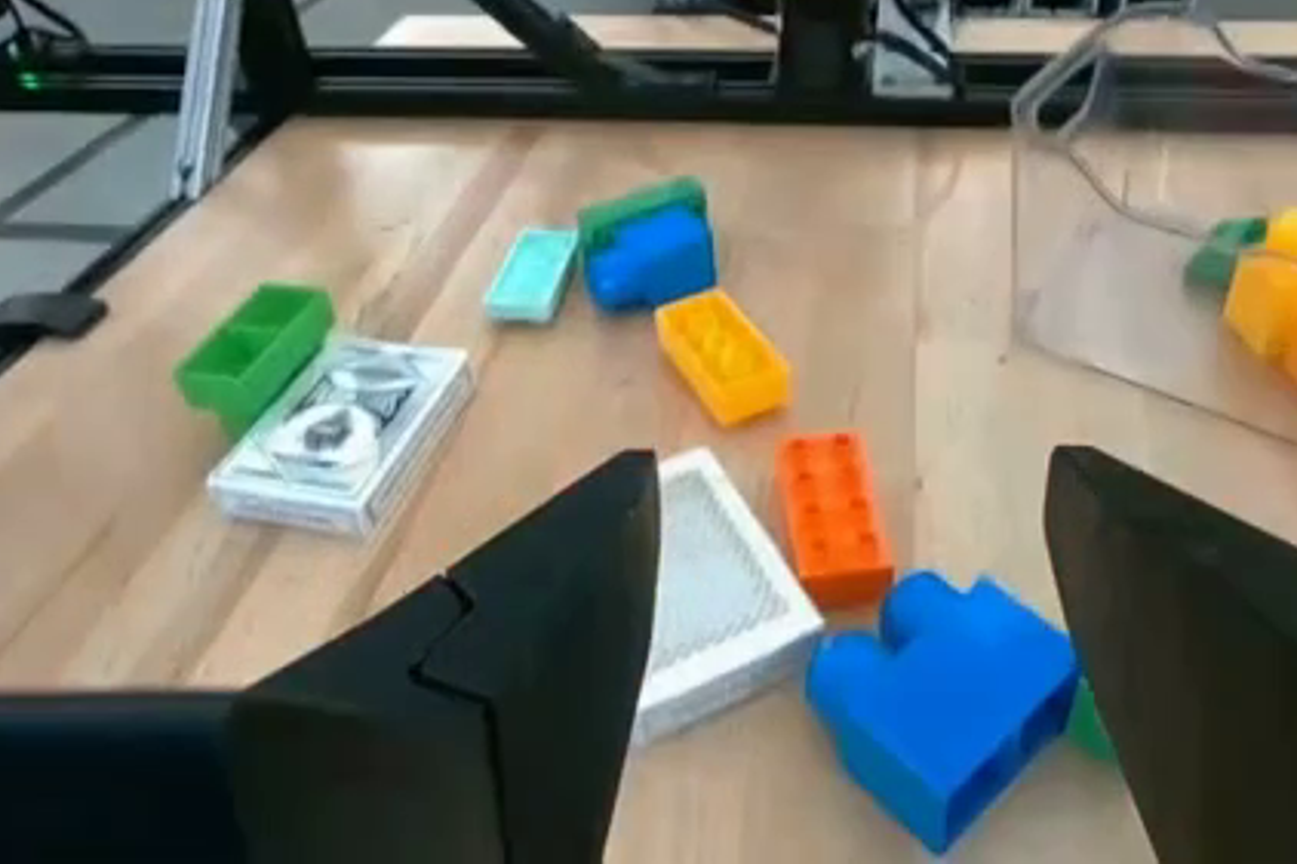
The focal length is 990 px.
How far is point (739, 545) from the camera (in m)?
0.336
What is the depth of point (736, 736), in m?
0.300
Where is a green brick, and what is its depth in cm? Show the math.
Location: (241, 367)
Edges: (201, 408), (319, 291)
Size in the image = sqrt((319 - 201)**2 + (408 - 291)**2) = 166 px
Actual size ~ 6.9 cm
Depth = focal length * actual size / size in the image = 990 * 6.9 / 166 = 41.2 cm
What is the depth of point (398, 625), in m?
0.065
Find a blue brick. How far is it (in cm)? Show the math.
Location: (938, 696)
Edges: (855, 776), (1022, 603)
Size in the image = sqrt((1022 - 855)**2 + (776 - 603)**2) = 240 px
Actual size ~ 6.9 cm
Depth = focal length * actual size / size in the image = 990 * 6.9 / 240 = 28.5 cm
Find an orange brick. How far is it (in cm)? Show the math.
Location: (834, 536)
Edges: (789, 530), (876, 510)
Size in the image = sqrt((876 - 789)**2 + (530 - 510)**2) = 89 px
Actual size ~ 3.1 cm
Depth = focal length * actual size / size in the image = 990 * 3.1 / 89 = 34.5 cm
